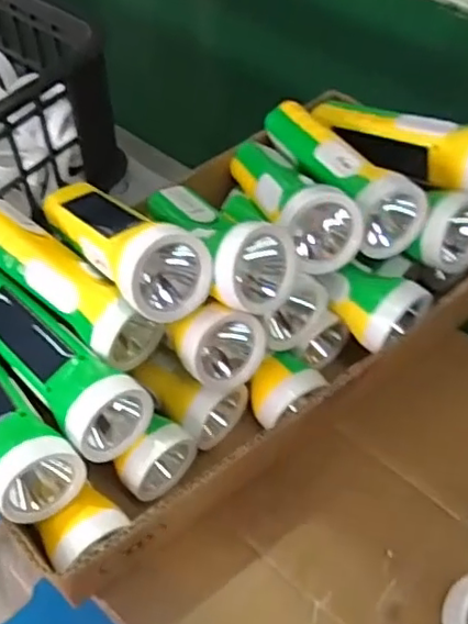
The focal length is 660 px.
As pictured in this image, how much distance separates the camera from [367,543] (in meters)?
0.43

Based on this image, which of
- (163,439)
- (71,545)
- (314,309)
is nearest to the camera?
(71,545)

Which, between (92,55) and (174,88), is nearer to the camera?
(92,55)

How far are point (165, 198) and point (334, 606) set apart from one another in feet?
1.05

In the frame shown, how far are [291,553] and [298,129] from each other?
31.8 cm

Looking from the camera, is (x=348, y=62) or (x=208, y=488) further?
(x=348, y=62)

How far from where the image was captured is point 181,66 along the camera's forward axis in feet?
3.92

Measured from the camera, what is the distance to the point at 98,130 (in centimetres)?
59.8

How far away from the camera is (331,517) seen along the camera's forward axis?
0.45 meters

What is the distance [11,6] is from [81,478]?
460 mm

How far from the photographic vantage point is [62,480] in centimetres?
37.3

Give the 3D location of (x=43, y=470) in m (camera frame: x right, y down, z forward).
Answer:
(-0.108, 0.090, 0.364)

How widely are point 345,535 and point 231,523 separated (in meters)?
0.08

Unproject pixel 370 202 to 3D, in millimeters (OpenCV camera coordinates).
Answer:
(87, -68, 446)

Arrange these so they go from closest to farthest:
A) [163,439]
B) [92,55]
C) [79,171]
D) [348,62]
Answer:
[163,439] → [92,55] → [79,171] → [348,62]

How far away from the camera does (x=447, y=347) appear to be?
53.0 centimetres

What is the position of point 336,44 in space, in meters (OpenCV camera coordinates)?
(0.129, -0.337, 0.914)

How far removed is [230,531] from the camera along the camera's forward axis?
432 mm

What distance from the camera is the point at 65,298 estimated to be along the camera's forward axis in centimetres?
42.4

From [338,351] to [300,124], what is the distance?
6.97 inches

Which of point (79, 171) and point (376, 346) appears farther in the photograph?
point (79, 171)

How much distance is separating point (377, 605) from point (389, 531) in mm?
51

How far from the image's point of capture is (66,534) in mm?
370
